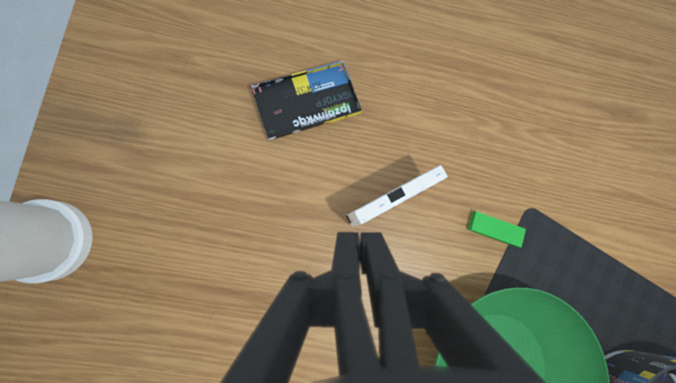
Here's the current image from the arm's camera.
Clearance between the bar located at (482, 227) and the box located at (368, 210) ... 71 mm
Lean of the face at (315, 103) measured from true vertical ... 90°
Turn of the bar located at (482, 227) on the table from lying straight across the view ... 19°
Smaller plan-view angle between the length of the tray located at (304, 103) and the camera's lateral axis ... 20°
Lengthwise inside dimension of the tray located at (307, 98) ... 124 mm
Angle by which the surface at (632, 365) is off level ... 84°
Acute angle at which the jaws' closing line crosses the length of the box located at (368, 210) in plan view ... 29°
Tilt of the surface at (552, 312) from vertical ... 36°
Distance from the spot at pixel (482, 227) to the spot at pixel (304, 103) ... 282 mm
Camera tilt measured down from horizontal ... 79°
